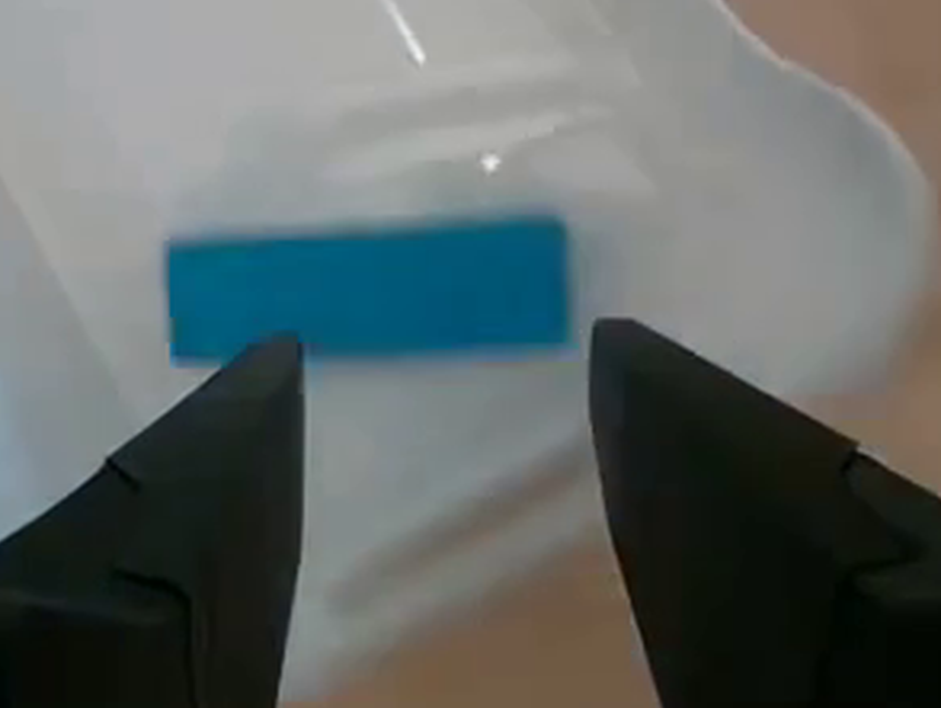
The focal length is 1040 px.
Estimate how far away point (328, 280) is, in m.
0.19
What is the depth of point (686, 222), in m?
0.20
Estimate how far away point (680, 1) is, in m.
0.20
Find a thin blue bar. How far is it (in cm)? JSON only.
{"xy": [372, 296], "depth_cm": 19.2}
